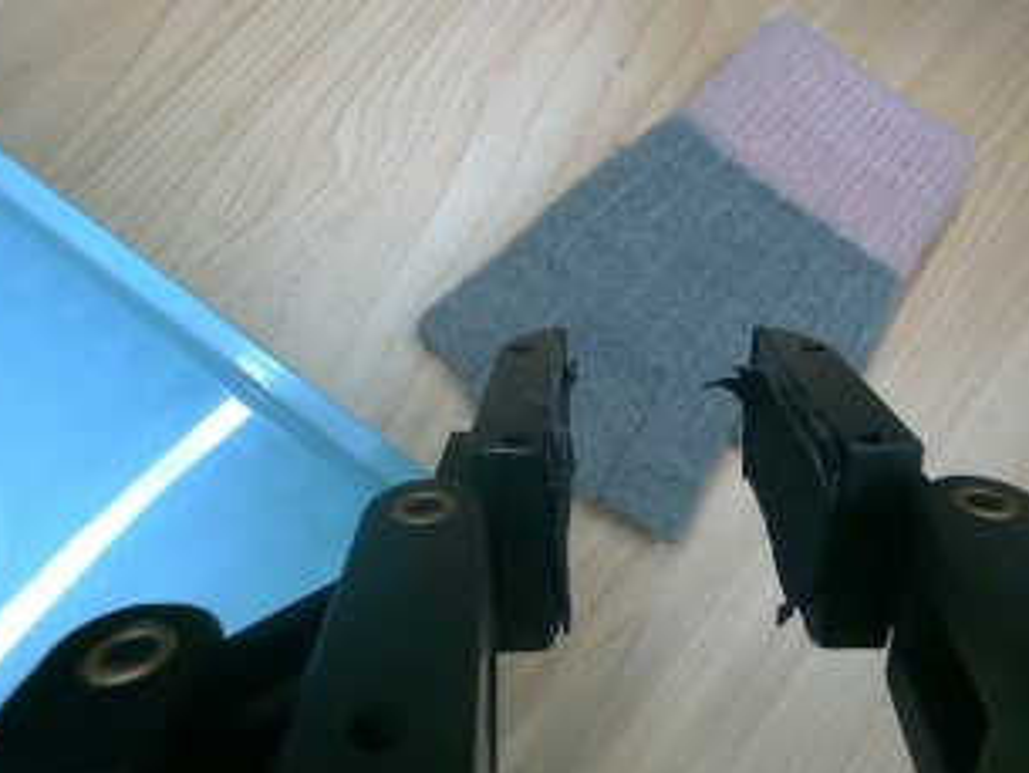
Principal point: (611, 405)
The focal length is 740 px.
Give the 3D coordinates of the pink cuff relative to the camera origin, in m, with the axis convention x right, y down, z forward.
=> (0.073, -0.075, 0.220)
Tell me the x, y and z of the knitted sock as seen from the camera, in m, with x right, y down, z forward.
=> (0.043, -0.054, 0.215)
